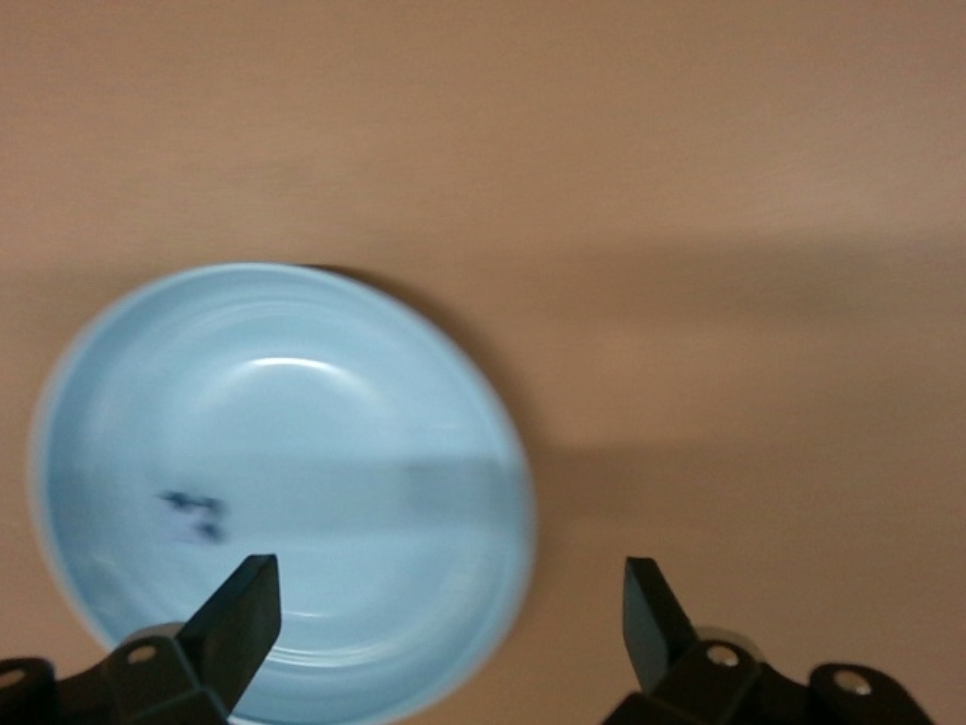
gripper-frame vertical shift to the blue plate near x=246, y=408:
Up by 39 millimetres
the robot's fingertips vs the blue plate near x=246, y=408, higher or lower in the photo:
Lower
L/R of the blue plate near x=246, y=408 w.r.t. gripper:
Left
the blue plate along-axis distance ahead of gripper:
83 millimetres
